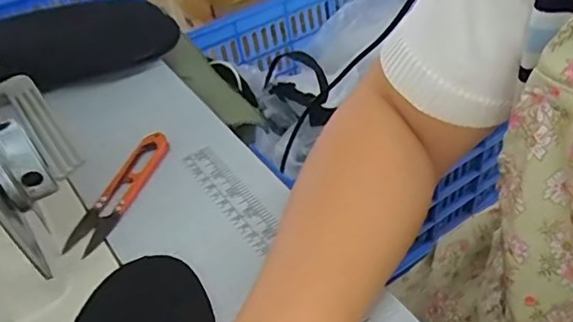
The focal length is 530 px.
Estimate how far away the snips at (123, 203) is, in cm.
40.2
